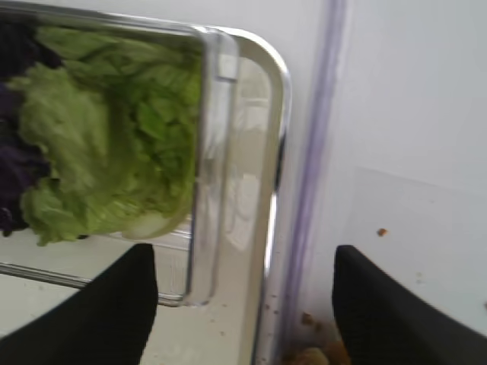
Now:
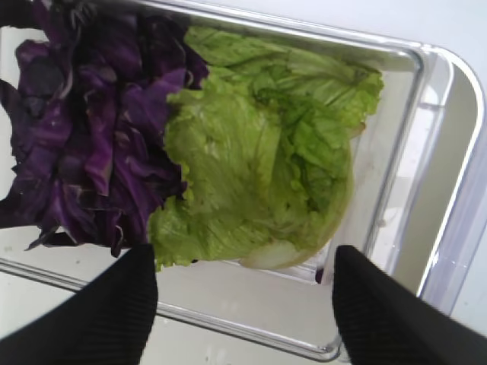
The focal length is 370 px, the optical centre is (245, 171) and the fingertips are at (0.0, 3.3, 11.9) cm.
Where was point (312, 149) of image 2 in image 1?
[150, 124]
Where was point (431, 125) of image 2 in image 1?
[232, 94]
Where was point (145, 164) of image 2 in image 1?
[19, 149]
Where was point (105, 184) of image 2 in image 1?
out of view
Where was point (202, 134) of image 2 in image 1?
[50, 118]
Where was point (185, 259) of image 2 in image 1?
[71, 235]
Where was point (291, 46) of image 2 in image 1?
[123, 37]
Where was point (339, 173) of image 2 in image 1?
[179, 144]
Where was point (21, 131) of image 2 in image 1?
out of view
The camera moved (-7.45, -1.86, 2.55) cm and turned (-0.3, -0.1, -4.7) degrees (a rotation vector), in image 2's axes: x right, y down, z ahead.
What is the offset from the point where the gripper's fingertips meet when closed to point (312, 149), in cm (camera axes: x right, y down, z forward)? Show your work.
Same point in image 1: (150, 124)
Lens distortion: small
Without the rotation = (150, 124) rotated by (0.3, 0.1, 4.7) degrees = (155, 114)
Parallax in x = 155 − 312 = -157 px
Pixels from centre = 155 − 245 = -90 px
Depth = (focal length × move right − pixels from centre × move ahead) / parallax = (370 × (-7.45) − (-90) × 2.55) / (-157) = (-2756.5 − (-229.5)) / (-157) = -2527 / (-157) = 16.1 cm
Right of the camera = (x − centre x) × depth / focal length = (312 − 245) × 16.1 / 370 = 2.9 cm
Down from the camera = (y − centre y) × depth / focal length = (149 − 171) × 16.1 / 370 = -1.0 cm
Offset = (right, down, depth) − fingertips = (2.9, -1.0, 16.1) − (0.0, 3.3, 11.9) = (2.9, -4.3, 4.2) cm
If I closed now, would that point be between the fingertips? no
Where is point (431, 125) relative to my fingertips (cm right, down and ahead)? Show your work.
Same point in image 1: (232, 94)
Lens distortion: small
Without the rotation = (232, 94) rotated by (0.3, 0.1, 4.7) degrees = (239, 91)
Parallax in x = 239 − 431 = -192 px
Pixels from centre = 239 − 245 = -6 px
Depth = (focal length × move right − pixels from centre × move ahead) / parallax = (370 × (-7.45) − (-6) × 2.55) / (-192) = (-2756.5 − (-15.3)) / (-192) = -2741.2 / (-192) = 14.3 cm
Right of the camera = (x − centre x) × depth / focal length = (431 − 245) × 14.3 / 370 = 7.2 cm
Down from the camera = (y − centre y) × depth / focal length = (125 − 171) × 14.3 / 370 = -1.8 cm
Offset = (right, down, depth) − fingertips = (7.2, -1.8, 14.3) − (0.0, 3.3, 11.9) = (7.2, -5.1, 2.4) cm
If I closed now, would that point be between the fingertips? no
